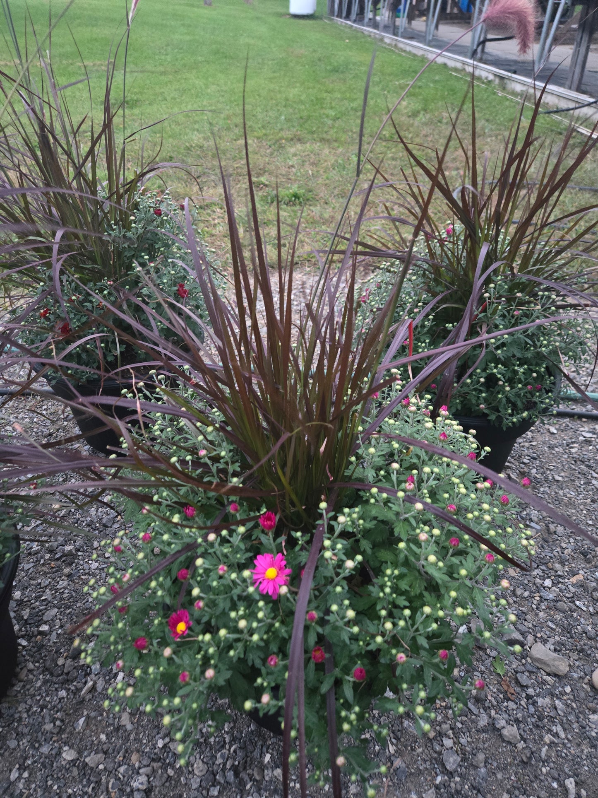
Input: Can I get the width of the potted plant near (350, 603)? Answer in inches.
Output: around 21.8 in
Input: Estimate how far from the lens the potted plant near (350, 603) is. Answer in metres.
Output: around 0.895 m
